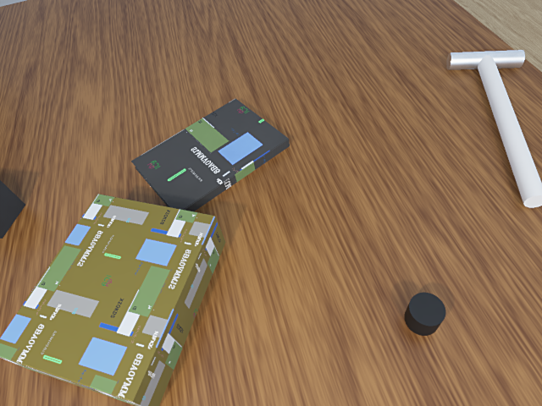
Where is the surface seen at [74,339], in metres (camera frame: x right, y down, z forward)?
(-0.192, 0.134, 0.382)

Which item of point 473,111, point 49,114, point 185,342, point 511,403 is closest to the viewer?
point 511,403

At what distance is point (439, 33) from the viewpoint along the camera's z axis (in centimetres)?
71.9

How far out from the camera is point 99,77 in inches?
29.84

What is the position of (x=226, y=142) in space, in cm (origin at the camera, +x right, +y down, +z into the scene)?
(-6.7, -9.1, 58.8)

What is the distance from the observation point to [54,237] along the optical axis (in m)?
0.54

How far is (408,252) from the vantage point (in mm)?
465

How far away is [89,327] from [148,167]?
256mm

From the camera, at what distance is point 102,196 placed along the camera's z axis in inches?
19.27

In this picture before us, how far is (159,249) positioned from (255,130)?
0.821 feet

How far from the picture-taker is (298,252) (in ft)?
1.58

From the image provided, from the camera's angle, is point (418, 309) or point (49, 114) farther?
point (49, 114)

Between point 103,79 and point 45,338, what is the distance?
533mm

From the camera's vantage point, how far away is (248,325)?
1.424 feet

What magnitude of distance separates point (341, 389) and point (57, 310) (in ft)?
0.98

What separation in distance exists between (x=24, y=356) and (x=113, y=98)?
0.48 meters

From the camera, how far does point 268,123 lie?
0.60 metres

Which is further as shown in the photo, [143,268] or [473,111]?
[473,111]

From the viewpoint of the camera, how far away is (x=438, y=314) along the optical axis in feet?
1.27

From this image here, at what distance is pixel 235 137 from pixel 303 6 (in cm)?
41.8

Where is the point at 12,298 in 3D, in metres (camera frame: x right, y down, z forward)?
(-0.323, 0.119, 0.488)

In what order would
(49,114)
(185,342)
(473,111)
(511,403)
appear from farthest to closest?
1. (49,114)
2. (473,111)
3. (185,342)
4. (511,403)

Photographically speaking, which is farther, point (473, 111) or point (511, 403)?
point (473, 111)
